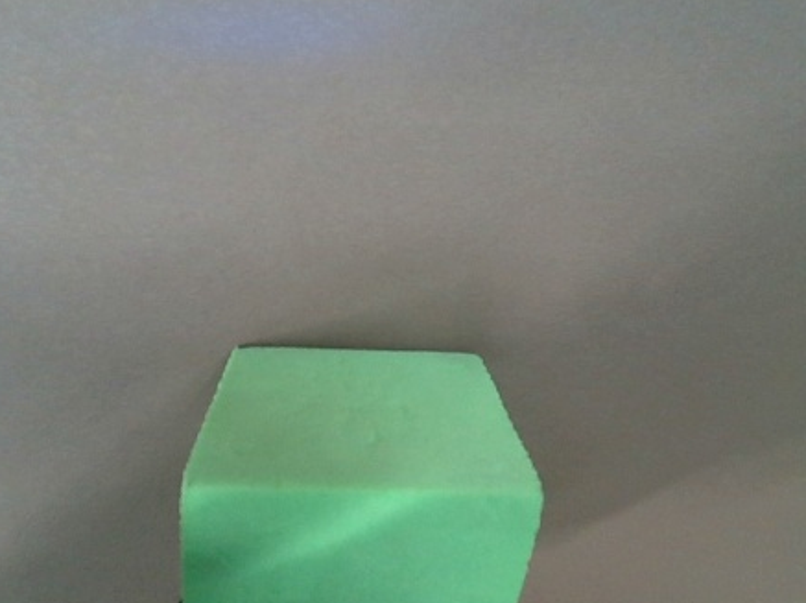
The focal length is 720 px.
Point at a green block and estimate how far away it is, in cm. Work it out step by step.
Location: (362, 498)
Endpoints: (183, 548), (532, 548)
Size in the image = 532 − 183 = 349 px
Physical size ≈ 5.9 cm
Depth = focal length × physical size ÷ size in the image = 720 × 5.9 ÷ 349 = 12.2 cm
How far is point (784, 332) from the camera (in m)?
0.177
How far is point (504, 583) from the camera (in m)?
0.127
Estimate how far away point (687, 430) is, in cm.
18.4
